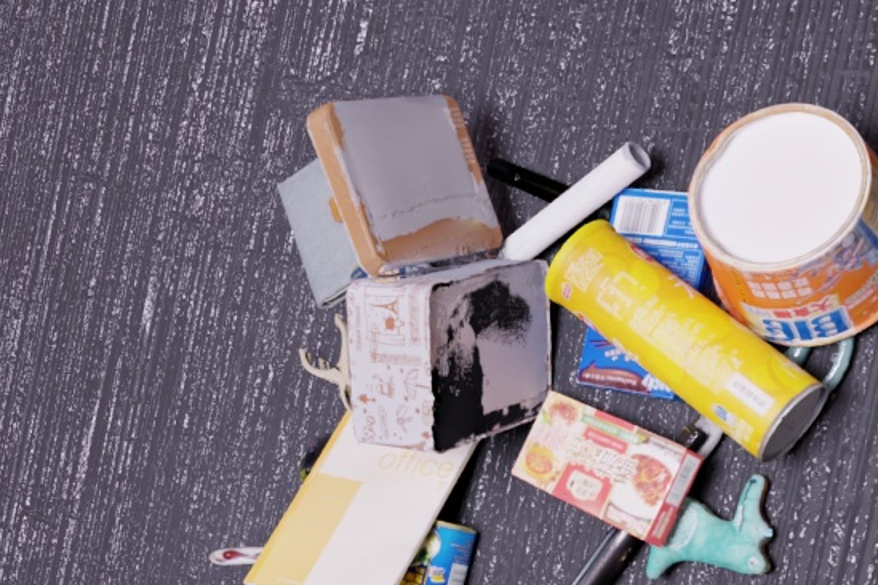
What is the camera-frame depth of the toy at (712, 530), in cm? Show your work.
Edge pixels: (645, 565), (772, 565)
Physical span across the line of sight ≈ 9.3 cm
Span in the image = 772 - 645 = 127 px
Focal length ≈ 1470 px
Distance = focal length * physical span / span in the image = 1470 * 9.3 / 127 = 107.6 cm
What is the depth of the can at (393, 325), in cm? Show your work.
Edge pixels: (356, 278), (356, 391)
Physical span across the line of sight ≈ 9.5 cm
Span in the image = 391 - 278 = 113 px
Distance = focal length * physical span / span in the image = 1470 * 9.5 / 113 = 123.6 cm
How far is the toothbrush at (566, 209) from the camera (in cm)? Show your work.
Edge pixels: (504, 260), (647, 149)
Physical span across the line of sight ≈ 14.6 cm
Span in the image = sqrt((647 - 504)^2 + (260 - 149)^2) = 181 px
Distance = focal length * physical span / span in the image = 1470 * 14.6 / 181 = 118.6 cm
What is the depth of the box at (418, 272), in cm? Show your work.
Edge pixels: (404, 98), (466, 444)
Physical span across the line of sight ≈ 27.0 cm
Span in the image = sqrt((466 - 404)^2 + (444 - 98)^2) = 352 px
Distance = focal length * physical span / span in the image = 1470 * 27.0 / 352 = 112.8 cm
